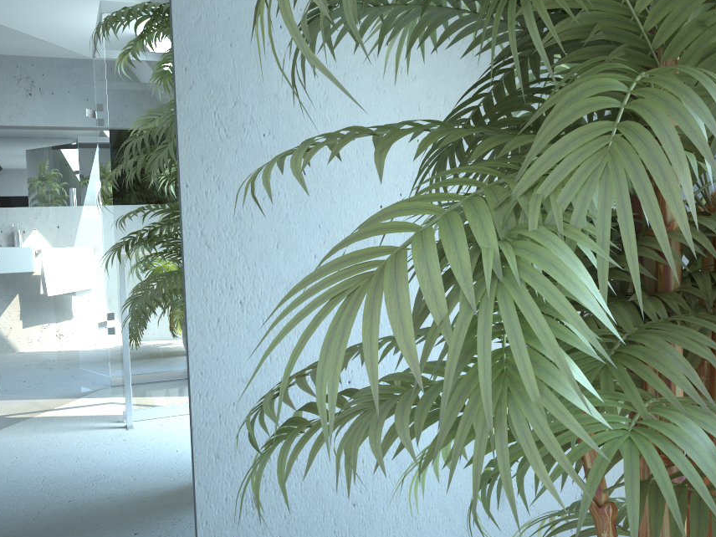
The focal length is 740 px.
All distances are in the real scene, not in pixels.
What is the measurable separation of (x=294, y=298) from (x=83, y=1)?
790 millimetres

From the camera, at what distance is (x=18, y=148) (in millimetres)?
1550

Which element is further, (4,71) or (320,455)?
(320,455)

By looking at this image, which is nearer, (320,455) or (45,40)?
(45,40)

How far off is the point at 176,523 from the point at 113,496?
0.16 metres

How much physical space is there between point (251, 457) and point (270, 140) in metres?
0.74

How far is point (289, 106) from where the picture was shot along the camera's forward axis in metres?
1.74

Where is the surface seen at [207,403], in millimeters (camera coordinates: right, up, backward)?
(-341, -307, -1697)

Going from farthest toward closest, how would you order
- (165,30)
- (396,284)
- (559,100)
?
1. (165,30)
2. (559,100)
3. (396,284)

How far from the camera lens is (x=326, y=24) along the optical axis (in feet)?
3.08

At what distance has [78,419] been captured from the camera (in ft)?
5.29

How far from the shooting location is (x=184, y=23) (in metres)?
1.65

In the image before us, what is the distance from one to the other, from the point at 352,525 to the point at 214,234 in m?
0.79

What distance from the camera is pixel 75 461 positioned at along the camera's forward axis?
1.61m

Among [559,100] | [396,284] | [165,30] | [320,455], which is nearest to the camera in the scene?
[396,284]

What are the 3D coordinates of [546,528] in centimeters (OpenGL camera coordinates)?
(52, -72, -206)

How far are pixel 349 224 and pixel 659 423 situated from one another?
1.30m

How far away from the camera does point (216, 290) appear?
169cm

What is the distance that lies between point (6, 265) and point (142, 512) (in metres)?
0.61

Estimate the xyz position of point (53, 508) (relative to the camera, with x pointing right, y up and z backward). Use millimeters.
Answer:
(-647, -512, -1601)

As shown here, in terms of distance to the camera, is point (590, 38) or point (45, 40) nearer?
point (590, 38)

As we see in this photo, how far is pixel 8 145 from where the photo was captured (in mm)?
1543

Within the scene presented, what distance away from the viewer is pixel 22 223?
5.11 ft
